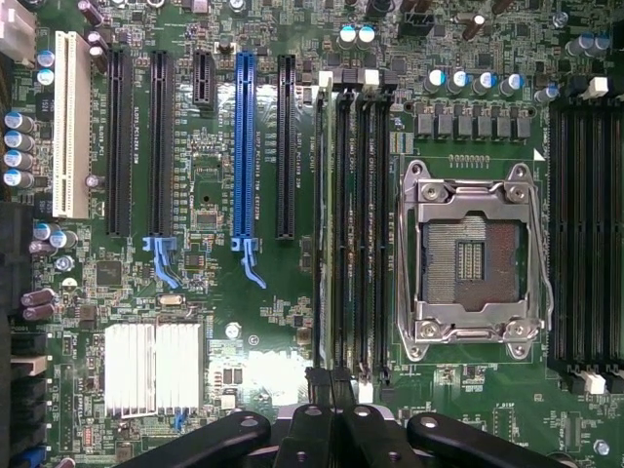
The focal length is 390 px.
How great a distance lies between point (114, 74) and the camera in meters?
0.184

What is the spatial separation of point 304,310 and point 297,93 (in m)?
0.111

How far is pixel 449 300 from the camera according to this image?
0.197 meters

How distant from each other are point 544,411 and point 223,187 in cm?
20.6

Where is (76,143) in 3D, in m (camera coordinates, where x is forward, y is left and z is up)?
(0.179, 0.111, 0.045)

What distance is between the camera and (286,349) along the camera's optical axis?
19.4 centimetres

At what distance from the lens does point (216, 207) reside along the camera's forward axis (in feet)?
0.634

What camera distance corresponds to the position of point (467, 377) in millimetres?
200

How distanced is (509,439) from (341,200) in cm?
15.5

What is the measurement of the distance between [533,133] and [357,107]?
3.80 inches

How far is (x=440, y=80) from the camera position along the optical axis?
0.193 meters

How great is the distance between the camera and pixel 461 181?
197 mm

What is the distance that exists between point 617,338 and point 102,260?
0.270m

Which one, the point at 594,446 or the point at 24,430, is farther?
the point at 594,446

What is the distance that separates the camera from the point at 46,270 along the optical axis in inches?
7.39

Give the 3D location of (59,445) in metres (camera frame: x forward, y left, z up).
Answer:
(0.188, 0.124, -0.102)

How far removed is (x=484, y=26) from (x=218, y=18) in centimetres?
13.9

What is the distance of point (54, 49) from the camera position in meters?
0.189

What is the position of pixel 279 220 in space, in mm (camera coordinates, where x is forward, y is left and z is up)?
(192, 16, 9)

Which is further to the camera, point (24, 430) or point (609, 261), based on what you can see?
point (609, 261)
